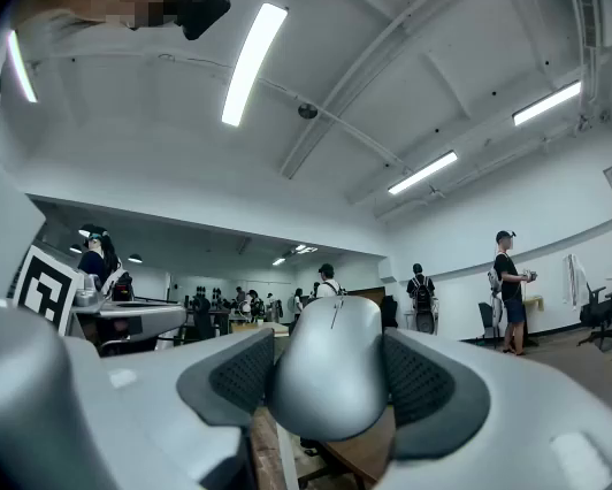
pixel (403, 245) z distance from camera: 4.0 m
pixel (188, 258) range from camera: 6.1 m
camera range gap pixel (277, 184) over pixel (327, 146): 0.5 m
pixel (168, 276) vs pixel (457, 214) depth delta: 2.9 m
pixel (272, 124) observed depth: 2.4 m
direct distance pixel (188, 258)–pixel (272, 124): 6.0 m
